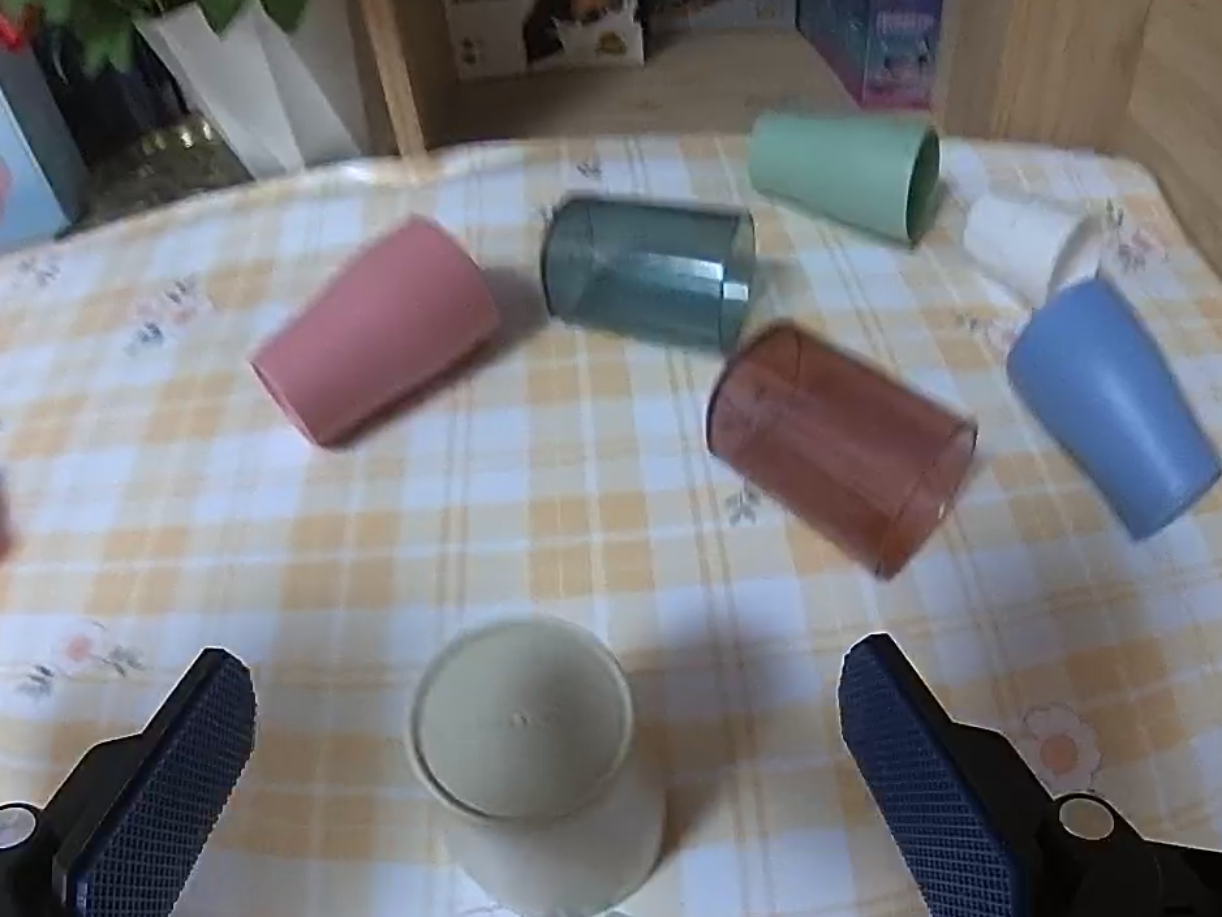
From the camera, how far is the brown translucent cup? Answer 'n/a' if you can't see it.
approx. 0.276 m
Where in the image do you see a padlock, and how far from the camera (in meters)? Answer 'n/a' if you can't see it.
n/a
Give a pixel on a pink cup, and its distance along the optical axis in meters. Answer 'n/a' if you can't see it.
column 378, row 351, 0.357 m
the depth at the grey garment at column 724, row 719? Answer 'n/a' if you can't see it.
n/a
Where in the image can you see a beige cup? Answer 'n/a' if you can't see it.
column 541, row 787
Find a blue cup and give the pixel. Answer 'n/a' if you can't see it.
column 1114, row 405
